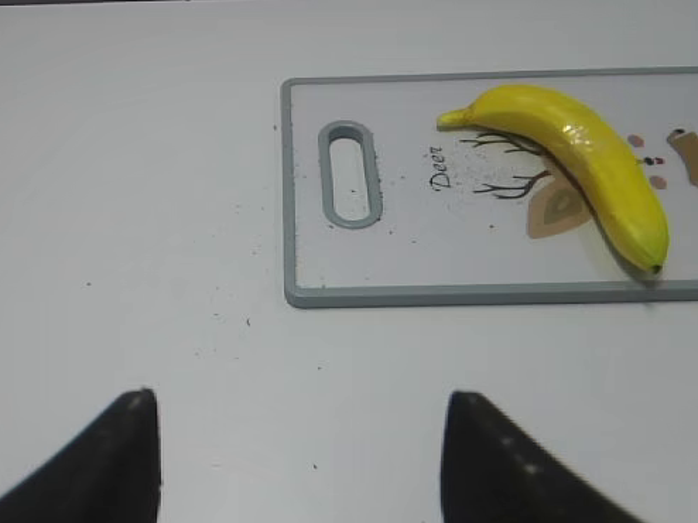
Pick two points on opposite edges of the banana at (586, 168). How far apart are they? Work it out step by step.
Physical span: about 16.1 cm
Edges: (480, 94), (668, 226)
Span in the image = sqrt((668 - 480)^2 + (226 - 94)^2) = 230 px
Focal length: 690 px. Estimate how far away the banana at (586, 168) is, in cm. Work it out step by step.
Depth = focal length * physical span / span in the image = 690 * 16.1 / 230 = 48.3 cm
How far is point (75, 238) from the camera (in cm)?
46.1
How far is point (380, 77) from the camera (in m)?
0.56
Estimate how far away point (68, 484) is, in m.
0.09
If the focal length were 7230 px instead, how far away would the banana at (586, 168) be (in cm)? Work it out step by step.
Depth = focal length * physical span / span in the image = 7230 * 16.1 / 230 = 506.1 cm
